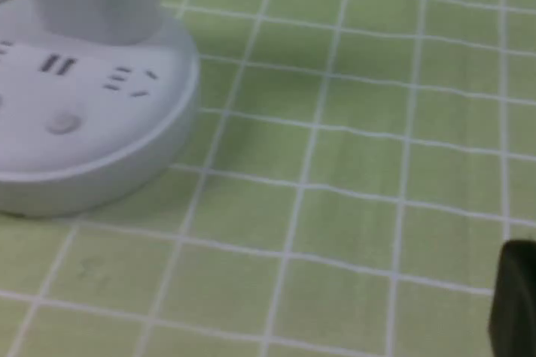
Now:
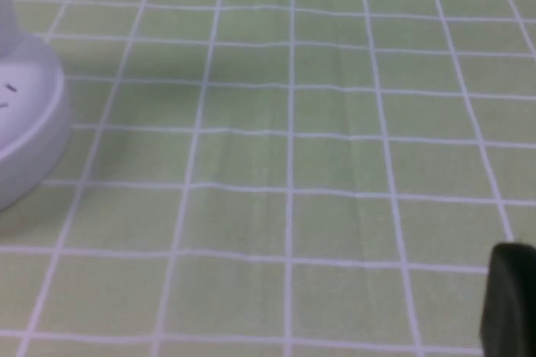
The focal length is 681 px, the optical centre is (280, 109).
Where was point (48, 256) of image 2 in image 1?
[172, 243]
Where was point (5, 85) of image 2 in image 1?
[146, 71]
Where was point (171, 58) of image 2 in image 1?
[296, 41]
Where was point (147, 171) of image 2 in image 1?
[266, 165]
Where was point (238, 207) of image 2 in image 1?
[349, 214]
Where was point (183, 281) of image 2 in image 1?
[292, 285]
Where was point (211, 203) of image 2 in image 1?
[324, 206]
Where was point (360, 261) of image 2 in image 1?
[464, 288]
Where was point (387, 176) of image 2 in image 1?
[501, 199]
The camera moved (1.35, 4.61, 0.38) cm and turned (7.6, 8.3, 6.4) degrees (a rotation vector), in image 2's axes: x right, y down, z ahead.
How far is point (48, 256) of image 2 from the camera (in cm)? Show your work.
Same point in image 1: (172, 243)
Lens distortion: small
With the camera's turn undone = (172, 243) rotated by (-7.6, -8.3, -6.4) degrees = (84, 364)
Shift in y = 364 - 256 = 108 px
Pixels from centre = 364 - 109 = 255 px
Depth = (focal length * move down - pixels from centre * move ahead) / shift = (681 * 4.61 - 255 * 0.38) / 108 = (3139.41 - 96.9) / 108 = 3042.51 / 108 = 28.2 cm
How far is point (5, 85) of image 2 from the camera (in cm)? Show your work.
Same point in image 1: (146, 71)
Lens distortion: small
With the camera's turn undone = (146, 71) rotated by (-7.6, -8.3, -6.4) degrees = (41, 183)
Shift in y = 183 - 85 = 98 px
Pixels from centre = 183 - 109 = 74 px
Depth = (focal length * move down - pixels from centre * move ahead) / shift = (681 * 4.61 - 74 * 0.38) / 98 = (3139.41 - 28.12) / 98 = 3111.29 / 98 = 31.7 cm
